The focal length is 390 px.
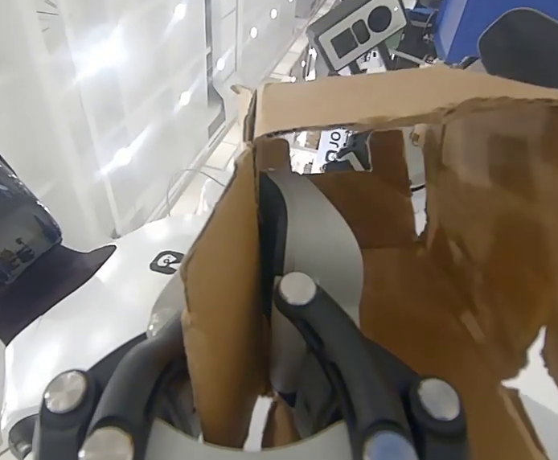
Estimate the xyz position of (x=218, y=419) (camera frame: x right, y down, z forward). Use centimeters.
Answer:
(-1.2, 4.0, 8.4)

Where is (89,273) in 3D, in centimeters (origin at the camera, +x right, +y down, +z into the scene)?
(-19.2, 4.6, 38.9)

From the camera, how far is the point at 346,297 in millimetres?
104

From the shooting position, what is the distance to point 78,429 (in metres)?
0.067

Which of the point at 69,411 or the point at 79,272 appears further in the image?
the point at 79,272

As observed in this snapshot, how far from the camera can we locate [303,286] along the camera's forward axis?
9.0 cm

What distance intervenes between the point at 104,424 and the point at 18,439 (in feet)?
1.164

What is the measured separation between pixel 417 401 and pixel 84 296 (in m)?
0.358

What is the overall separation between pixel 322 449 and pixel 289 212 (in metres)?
0.058

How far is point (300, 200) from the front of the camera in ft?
0.361

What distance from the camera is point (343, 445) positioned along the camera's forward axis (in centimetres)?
6.5

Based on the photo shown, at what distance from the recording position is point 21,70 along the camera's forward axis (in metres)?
3.273

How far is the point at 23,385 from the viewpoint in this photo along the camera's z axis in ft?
1.084

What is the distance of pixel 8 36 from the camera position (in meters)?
3.076

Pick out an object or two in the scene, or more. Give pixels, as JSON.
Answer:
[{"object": "carton", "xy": [522, 207]}]

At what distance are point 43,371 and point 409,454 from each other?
1.188 ft

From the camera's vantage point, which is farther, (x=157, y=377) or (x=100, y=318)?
(x=100, y=318)
